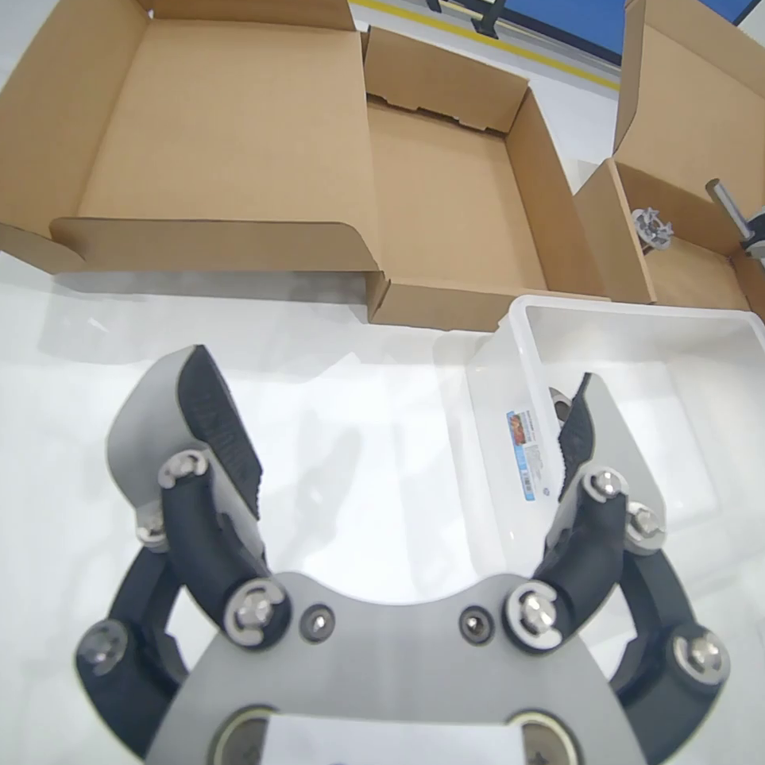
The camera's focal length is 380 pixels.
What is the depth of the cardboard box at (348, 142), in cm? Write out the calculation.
Actual size ≈ 48.1 cm
Endpoints: (3, 90), (564, 176)
Size in pixels = sqrt((564 - 3)^2 + (176 - 90)^2) = 568 px
Depth = focal length * actual size / size in pixels = 380 * 48.1 / 568 = 32.2 cm
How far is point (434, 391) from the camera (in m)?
0.329
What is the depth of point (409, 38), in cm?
39.6
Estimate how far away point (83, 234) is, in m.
0.214
